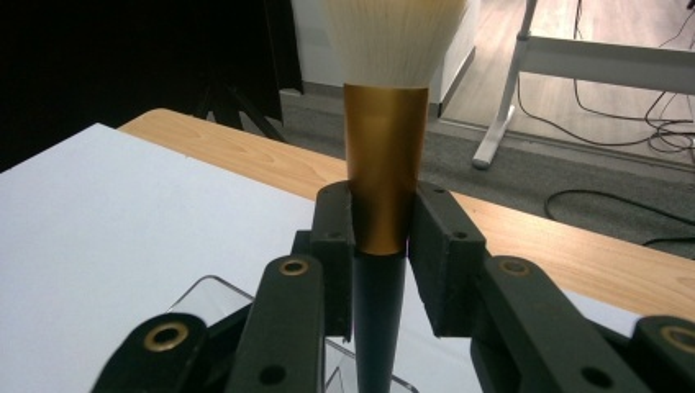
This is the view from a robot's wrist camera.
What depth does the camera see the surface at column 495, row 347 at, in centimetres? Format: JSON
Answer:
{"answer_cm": 6.8}
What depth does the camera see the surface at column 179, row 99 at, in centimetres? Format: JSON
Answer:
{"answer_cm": 132.5}
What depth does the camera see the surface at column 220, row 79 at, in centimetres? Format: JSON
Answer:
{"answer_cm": 143.1}
